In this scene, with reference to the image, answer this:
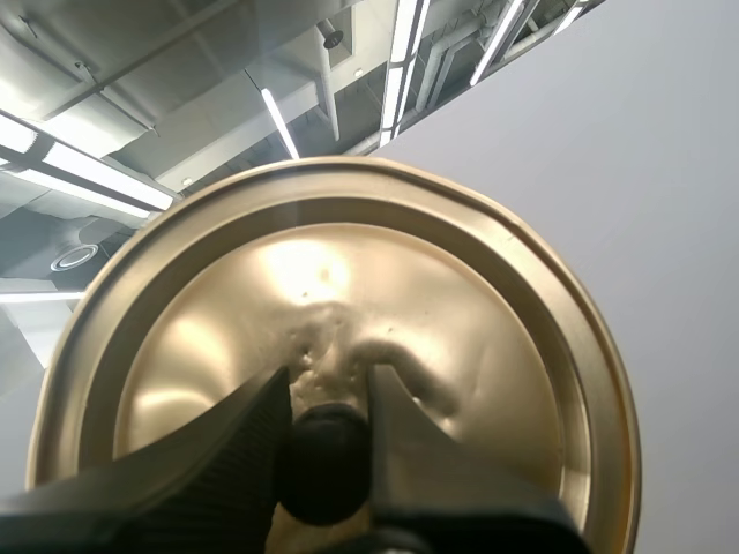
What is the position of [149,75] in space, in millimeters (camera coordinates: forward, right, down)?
(2141, -1098, -965)

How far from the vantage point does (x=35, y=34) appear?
1.713 meters

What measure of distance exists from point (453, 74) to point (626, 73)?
10.703 feet

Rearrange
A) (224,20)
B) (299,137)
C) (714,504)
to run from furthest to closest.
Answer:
1. (299,137)
2. (224,20)
3. (714,504)

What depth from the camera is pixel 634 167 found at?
434mm

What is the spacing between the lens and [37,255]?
2544 millimetres

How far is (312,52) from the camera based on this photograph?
257.6cm

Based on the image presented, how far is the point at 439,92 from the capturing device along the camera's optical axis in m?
3.531

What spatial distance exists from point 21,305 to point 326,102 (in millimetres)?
2209

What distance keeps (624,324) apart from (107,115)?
2570 millimetres

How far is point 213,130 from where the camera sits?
9.181 feet

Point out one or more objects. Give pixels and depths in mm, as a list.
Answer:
- black knob [325,466]: 115 mm

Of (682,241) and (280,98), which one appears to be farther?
(280,98)

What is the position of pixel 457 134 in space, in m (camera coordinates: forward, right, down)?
(0.458, 0.082, -0.145)

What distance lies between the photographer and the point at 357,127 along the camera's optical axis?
3.581 m

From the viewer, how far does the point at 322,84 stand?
9.574 feet

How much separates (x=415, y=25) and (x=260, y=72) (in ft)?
3.938

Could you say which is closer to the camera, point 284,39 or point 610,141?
point 610,141
